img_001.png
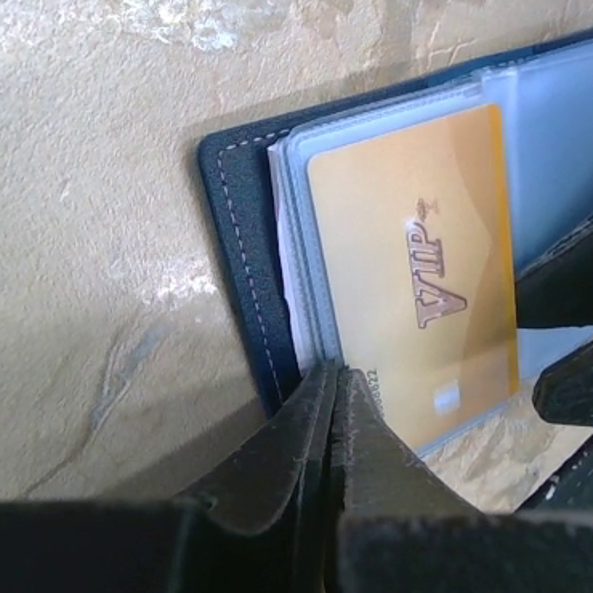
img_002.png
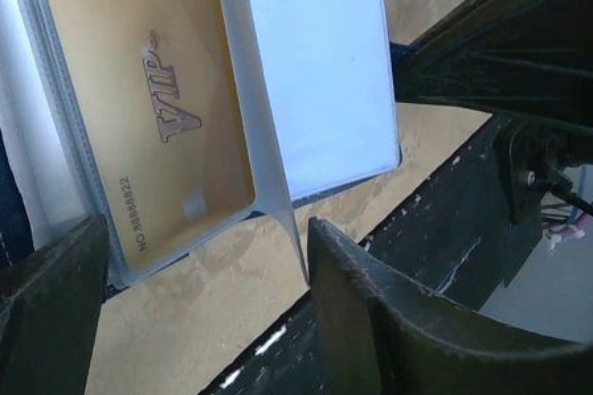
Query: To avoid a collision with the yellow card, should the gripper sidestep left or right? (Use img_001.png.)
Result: left
